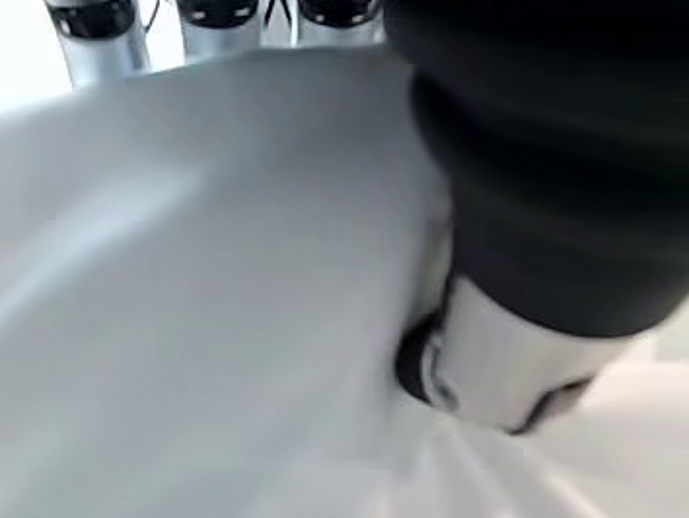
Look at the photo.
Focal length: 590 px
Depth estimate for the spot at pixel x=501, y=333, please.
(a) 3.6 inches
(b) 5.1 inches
(a) 3.6 inches
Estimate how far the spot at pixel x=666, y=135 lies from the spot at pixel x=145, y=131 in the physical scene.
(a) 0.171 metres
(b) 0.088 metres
(b) 0.088 metres
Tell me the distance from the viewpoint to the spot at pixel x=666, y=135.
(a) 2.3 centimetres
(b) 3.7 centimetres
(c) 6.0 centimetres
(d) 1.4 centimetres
(c) 6.0 centimetres
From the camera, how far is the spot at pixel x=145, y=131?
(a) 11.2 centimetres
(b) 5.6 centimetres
(a) 11.2 centimetres
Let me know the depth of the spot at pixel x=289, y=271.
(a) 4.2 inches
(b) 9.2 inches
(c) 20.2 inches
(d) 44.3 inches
(a) 4.2 inches
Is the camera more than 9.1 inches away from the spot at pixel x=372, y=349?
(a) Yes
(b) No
(b) No
